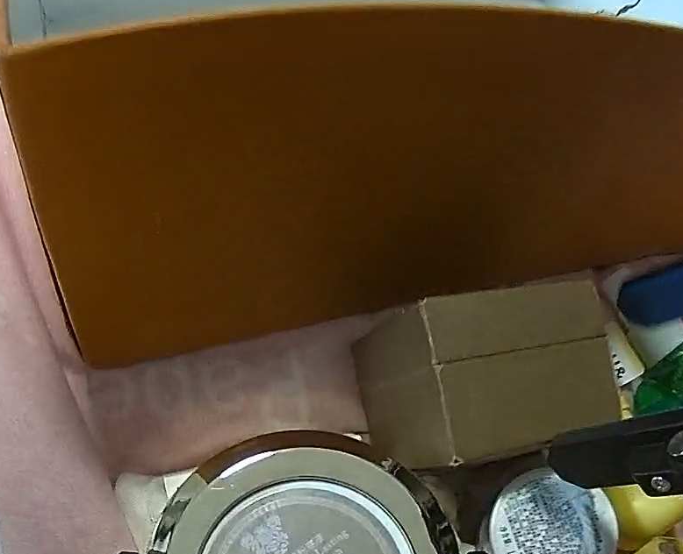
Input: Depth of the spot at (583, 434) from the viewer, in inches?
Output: 5.8 inches
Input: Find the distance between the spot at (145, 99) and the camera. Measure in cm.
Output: 11.9 centimeters
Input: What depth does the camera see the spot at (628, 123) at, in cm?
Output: 17.1 centimeters
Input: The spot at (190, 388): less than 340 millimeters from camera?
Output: Yes
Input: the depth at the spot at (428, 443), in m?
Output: 0.165 meters
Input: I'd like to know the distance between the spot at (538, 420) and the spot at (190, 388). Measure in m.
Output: 0.101 meters
